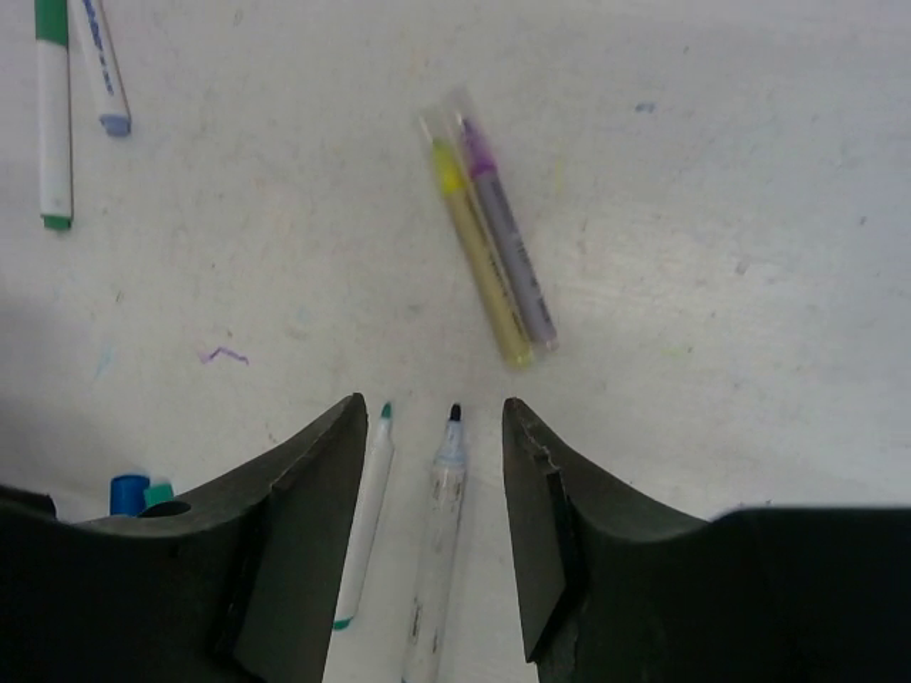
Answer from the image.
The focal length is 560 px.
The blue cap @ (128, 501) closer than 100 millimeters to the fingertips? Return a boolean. False
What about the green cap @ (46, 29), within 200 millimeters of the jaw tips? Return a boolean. False
